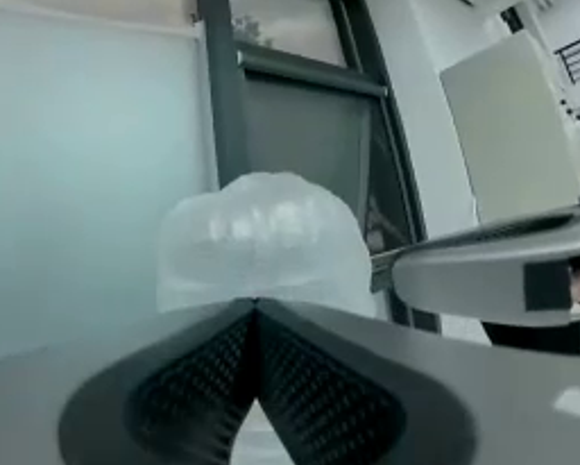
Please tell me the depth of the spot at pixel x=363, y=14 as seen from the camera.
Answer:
approximately 158.9 centimeters
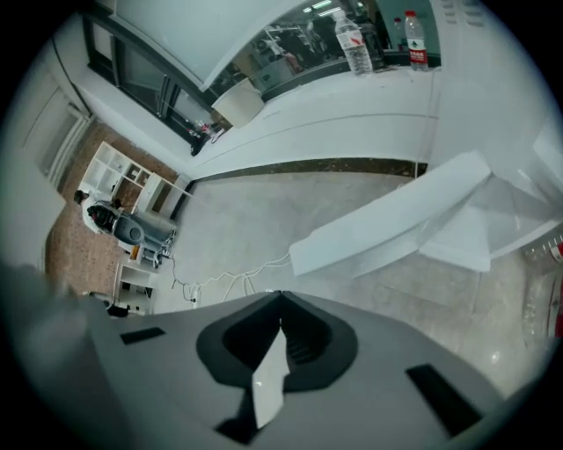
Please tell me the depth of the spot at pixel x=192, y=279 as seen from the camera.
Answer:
approximately 95.2 centimeters
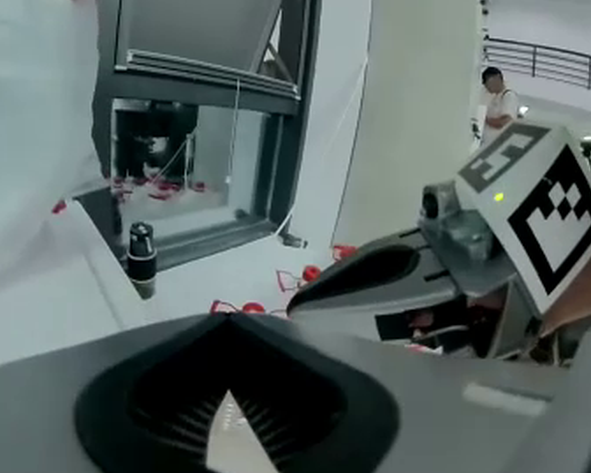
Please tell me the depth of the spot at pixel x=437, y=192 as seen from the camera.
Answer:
approximately 17.6 centimeters
